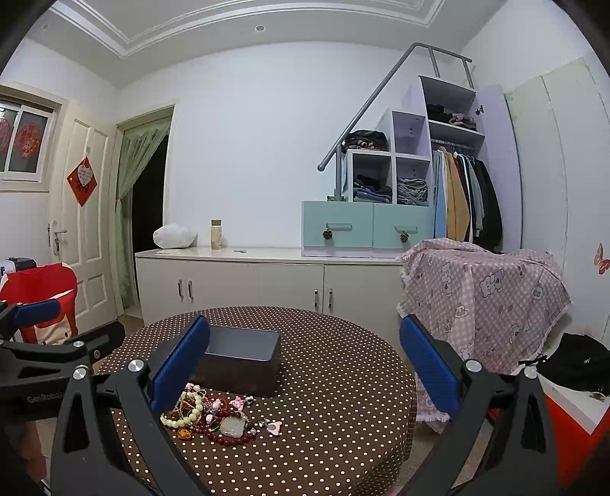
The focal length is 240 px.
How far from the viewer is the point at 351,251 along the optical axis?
122.5 cm

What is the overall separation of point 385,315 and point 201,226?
138.8cm

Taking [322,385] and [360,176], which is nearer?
[322,385]

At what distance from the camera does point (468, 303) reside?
639mm

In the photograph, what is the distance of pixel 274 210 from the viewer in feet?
5.21

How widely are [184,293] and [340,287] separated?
2.810ft

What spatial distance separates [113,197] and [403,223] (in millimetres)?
2563

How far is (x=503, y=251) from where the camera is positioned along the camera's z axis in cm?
103.9

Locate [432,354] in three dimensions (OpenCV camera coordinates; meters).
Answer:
(0.051, 0.042, 0.077)

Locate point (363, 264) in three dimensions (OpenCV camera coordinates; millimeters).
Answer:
(287, 74, 1127)

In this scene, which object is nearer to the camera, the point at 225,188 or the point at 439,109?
the point at 439,109

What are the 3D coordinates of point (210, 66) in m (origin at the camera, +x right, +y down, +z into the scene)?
(-0.834, -1.616, 1.502)

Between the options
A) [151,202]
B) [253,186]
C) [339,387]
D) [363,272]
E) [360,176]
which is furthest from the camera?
[151,202]

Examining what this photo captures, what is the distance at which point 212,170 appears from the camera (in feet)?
5.22

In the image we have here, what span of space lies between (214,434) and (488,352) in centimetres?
94.7

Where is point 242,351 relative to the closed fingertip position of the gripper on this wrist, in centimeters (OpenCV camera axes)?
(-8.8, 10.8, 17.3)

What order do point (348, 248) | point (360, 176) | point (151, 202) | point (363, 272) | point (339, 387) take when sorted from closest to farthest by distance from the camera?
point (339, 387)
point (363, 272)
point (348, 248)
point (360, 176)
point (151, 202)

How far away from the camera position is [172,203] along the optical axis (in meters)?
1.64

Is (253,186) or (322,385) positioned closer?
(322,385)

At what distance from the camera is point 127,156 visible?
1.78 m

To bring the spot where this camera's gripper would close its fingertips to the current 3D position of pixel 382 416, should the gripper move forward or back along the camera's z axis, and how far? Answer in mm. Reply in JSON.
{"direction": "forward", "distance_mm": 114}

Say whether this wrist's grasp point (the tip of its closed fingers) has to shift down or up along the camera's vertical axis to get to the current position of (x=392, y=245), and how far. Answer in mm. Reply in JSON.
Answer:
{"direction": "up", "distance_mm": 55}

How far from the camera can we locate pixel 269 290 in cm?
116.4

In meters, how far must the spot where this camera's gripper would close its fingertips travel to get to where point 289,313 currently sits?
0.52

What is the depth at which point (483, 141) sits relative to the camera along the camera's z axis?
3.658 ft

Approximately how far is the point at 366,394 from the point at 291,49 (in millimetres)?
2210

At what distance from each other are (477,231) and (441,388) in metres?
1.38
